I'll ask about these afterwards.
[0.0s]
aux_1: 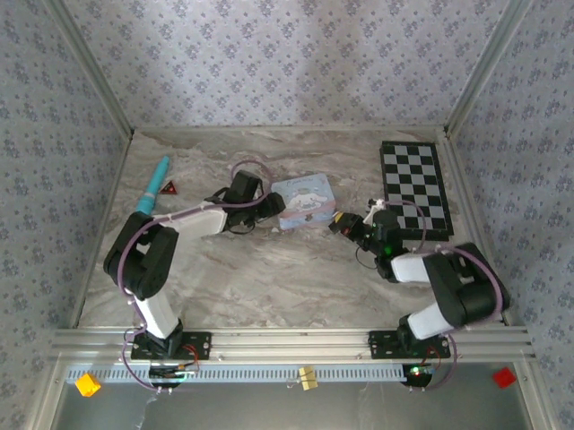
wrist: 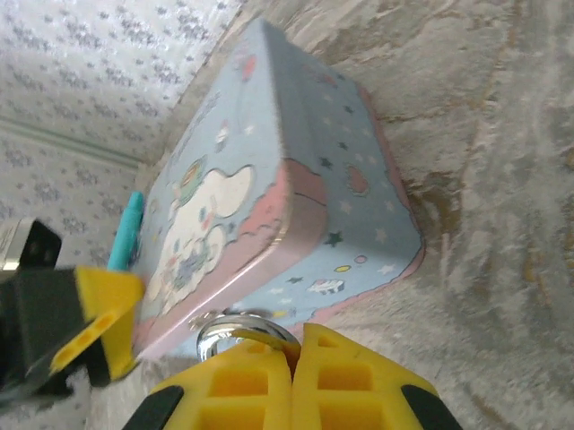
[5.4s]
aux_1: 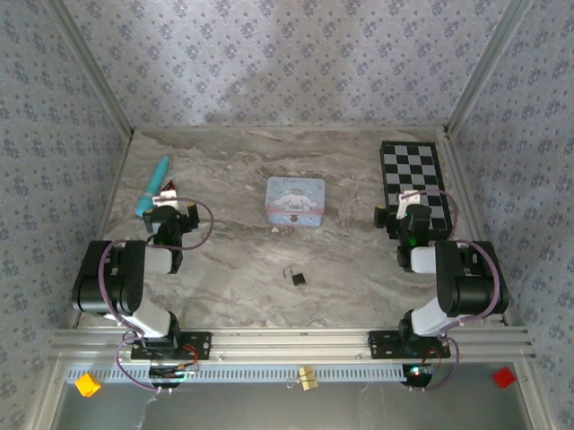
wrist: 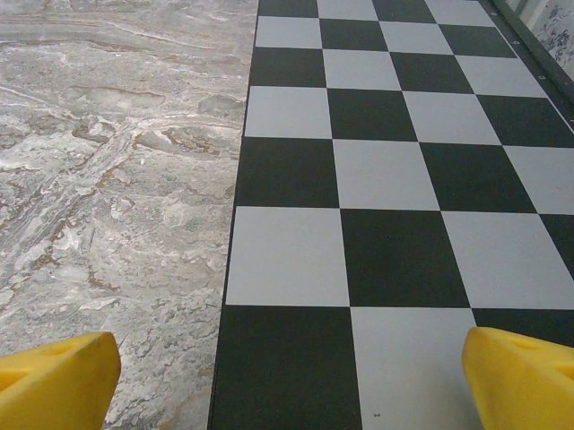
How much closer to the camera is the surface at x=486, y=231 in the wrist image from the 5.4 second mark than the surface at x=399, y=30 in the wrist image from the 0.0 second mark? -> 6 centimetres
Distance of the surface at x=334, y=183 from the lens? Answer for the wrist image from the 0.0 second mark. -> about 13 centimetres
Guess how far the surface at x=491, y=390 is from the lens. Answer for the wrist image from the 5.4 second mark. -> about 8 centimetres
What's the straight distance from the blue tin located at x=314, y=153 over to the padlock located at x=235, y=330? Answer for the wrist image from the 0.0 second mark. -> about 7 centimetres
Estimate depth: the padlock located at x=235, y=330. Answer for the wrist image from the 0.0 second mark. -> about 8 centimetres
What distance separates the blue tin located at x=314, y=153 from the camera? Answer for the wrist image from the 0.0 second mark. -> about 13 centimetres
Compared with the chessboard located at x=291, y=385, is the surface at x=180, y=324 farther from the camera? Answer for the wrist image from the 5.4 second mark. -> yep
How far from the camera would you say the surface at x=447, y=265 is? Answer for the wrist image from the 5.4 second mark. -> about 12 centimetres
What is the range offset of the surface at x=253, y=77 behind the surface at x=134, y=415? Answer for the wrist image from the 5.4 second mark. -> about 6 centimetres
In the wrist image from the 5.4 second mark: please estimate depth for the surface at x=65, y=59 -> about 26 centimetres
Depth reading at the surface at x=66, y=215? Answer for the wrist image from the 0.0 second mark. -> about 74 centimetres
